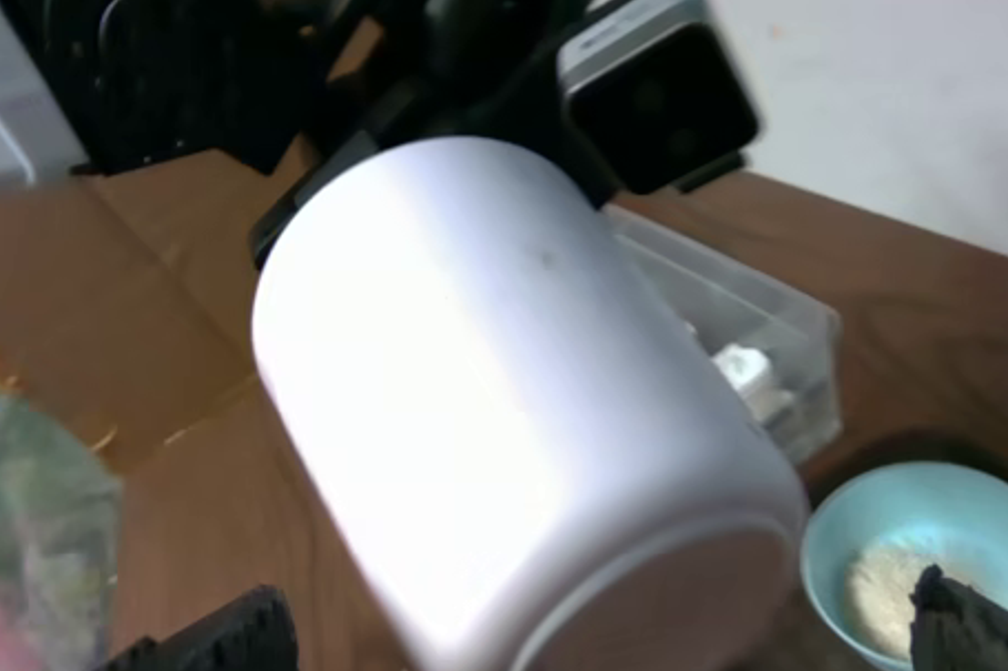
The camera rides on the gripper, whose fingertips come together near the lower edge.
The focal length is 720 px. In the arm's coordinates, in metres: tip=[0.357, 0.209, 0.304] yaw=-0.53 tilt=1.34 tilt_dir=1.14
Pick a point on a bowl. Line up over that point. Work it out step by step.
Bowl: at (938, 510)
Where the gripper would land: (587, 645)
Error right in the picture ≈ 0.090 m
Error up in the picture ≈ 0.214 m
Picture right, in the arm's axes = (cos(yaw), sin(yaw)) = (cos(-0.53), sin(-0.53)) = (0.863, -0.506)
Picture up, in the arm's axes = (-sin(yaw), cos(yaw)) = (0.506, 0.863)
Move = error right × picture right + error up × picture up = 0.090 × (0.863, -0.506) + 0.214 × (0.506, 0.863) = (0.186, 0.139) m
Target = tip + move = (0.357, 0.209) + (0.186, 0.139) = (0.543, 0.348) m
Length of the move = √(0.186² + 0.139²) = 0.232 m
Lined up to begin with (within 0.02 m)? 0.232 ≥ 0.02, so no
